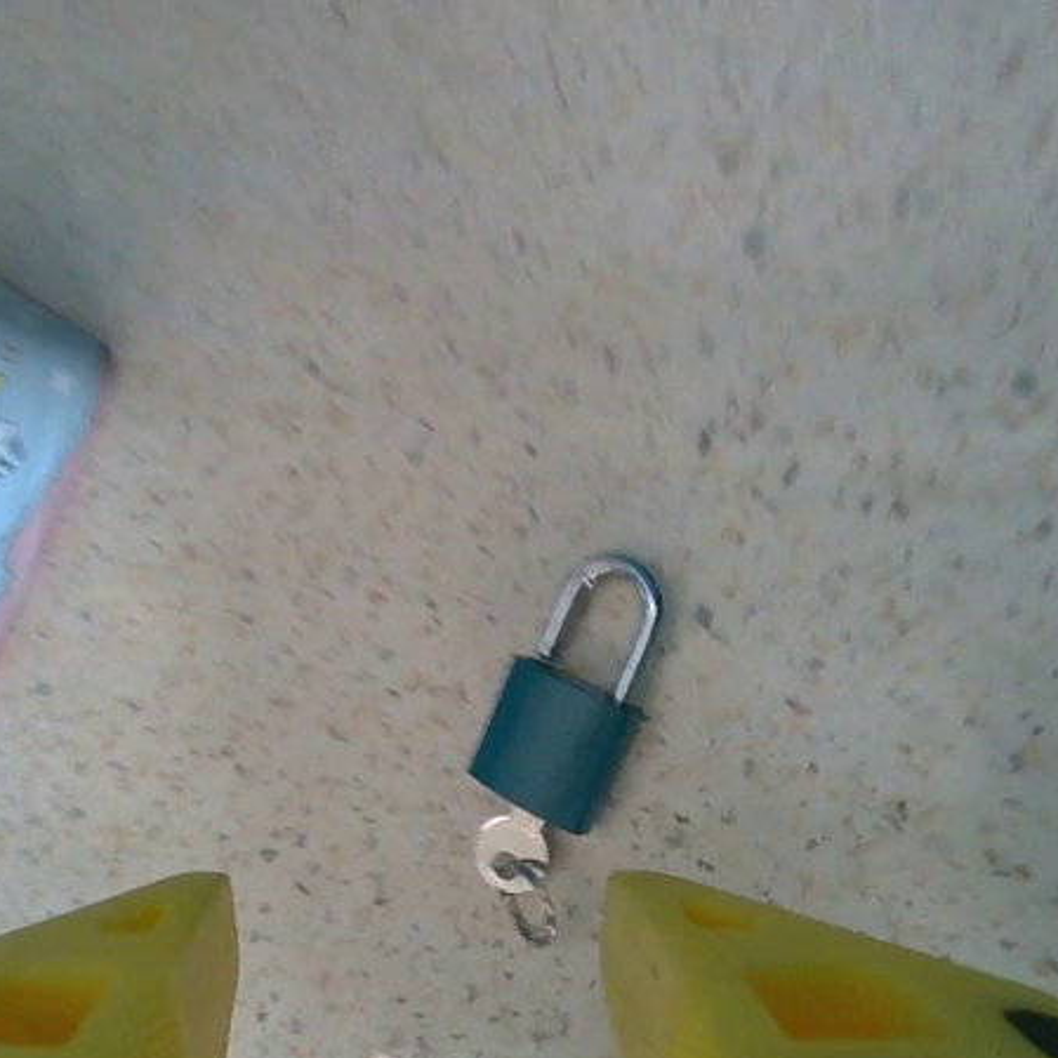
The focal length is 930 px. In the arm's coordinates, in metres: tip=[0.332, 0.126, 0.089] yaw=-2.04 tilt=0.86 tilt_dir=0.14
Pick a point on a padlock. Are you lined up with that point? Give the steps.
Padlock: pixel (559, 736)
Where the gripper would land if lowered straight down: (674, 858)
Offset right in the picture ≈ -0.015 m
Offset up in the picture ≈ 0.021 m
Picture right, in the arm's axes = (cos(yaw), sin(yaw)) = (cos(-2.04), sin(-2.04)) = (-0.452, -0.892)
Picture up, in the arm's axes = (-sin(yaw), cos(yaw)) = (0.892, -0.452)
Move = offset right * picture right + offset up * picture up = -0.015 * (-0.452, -0.892) + 0.021 * (0.892, -0.452) = (0.026, 0.004) m
New position = tip + move = (0.332, 0.126) + (0.026, 0.004) = (0.358, 0.130) m
Length of the move = sqrt(0.026^2 + 0.004^2) = 0.026 m
Lined up (within 0.02 m)? 0.026 >= 0.02, so no
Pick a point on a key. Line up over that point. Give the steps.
Key: pixel (510, 854)
Where the gripper would land if lowered straight down: (674, 858)
Offset right in the picture ≈ -0.031 m
Offset up in the picture ≈ 0.000 m
Picture right, in the arm's axes = (cos(yaw), sin(yaw)) = (cos(-2.04), sin(-2.04)) = (-0.452, -0.892)
Picture up, in the arm's axes = (-sin(yaw), cos(yaw)) = (0.892, -0.452)
Move = offset right * picture right + offset up * picture up = -0.031 * (-0.452, -0.892) + 0.000 * (0.892, -0.452) = (0.014, 0.028) m
New position = tip + move = (0.332, 0.126) + (0.014, 0.028) = (0.346, 0.154) m
Length of the move = sqrt(0.014^2 + 0.028^2) = 0.031 m
Lined up before the move (within 0.02 m)? 0.031 >= 0.02, so no
